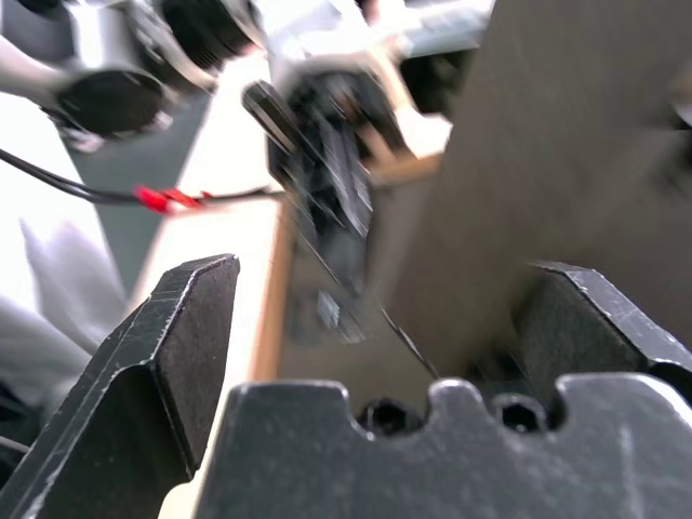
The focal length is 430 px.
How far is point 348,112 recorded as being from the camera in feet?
0.641

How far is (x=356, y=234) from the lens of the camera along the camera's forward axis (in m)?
0.165

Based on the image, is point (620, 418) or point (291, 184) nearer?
point (620, 418)

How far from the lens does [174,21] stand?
26.1 cm

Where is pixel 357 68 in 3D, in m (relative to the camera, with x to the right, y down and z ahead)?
(0.008, -0.086, 0.191)

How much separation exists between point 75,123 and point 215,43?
0.112m

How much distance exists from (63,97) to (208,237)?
13.4cm

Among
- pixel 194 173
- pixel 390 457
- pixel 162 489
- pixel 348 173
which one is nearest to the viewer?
pixel 390 457

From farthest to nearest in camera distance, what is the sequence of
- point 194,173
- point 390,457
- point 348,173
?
point 194,173 > point 348,173 > point 390,457

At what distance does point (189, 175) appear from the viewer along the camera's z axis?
429 mm

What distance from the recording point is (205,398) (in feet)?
0.252

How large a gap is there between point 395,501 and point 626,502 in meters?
0.022

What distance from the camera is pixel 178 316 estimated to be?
2.64 inches

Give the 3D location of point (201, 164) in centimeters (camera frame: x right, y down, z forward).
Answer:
(-14.3, -9.8, 44.0)

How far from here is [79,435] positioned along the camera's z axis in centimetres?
5.4

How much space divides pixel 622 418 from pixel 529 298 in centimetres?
4.5

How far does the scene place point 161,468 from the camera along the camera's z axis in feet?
0.219

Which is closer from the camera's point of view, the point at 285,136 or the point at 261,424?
the point at 261,424

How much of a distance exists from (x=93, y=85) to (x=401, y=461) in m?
0.303

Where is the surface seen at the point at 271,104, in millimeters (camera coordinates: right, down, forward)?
(-29, -66, 181)

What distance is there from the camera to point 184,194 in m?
0.392
